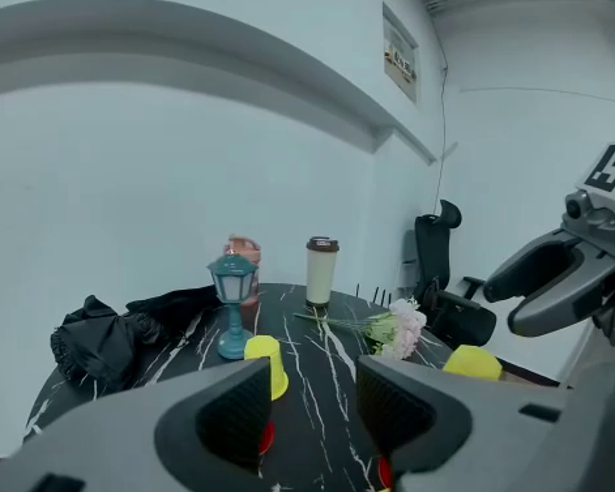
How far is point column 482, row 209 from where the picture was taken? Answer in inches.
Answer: 45
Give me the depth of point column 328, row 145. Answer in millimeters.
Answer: 814
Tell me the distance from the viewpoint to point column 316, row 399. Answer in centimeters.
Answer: 24
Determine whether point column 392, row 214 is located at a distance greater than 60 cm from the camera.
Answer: Yes
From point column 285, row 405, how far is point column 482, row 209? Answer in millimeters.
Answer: 1662
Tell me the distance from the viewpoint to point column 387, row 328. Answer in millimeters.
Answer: 346
